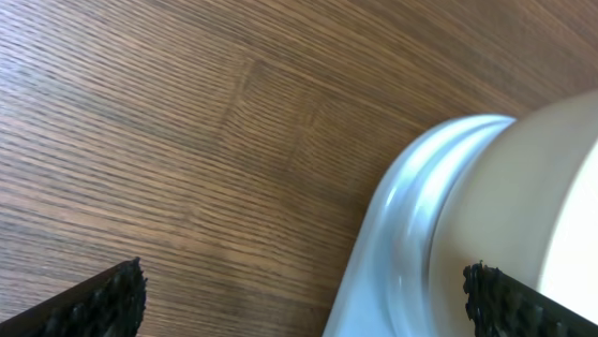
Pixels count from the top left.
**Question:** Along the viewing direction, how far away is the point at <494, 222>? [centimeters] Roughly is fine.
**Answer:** Somewhere near 10 cm.

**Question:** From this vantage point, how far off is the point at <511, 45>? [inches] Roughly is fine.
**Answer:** About 8 in.

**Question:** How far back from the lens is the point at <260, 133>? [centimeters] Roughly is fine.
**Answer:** The point at <260, 133> sits about 17 cm away.

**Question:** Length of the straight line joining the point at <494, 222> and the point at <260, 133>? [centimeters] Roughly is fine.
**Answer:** That's roughly 10 cm.

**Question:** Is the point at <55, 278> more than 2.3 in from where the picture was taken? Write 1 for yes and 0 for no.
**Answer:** 1

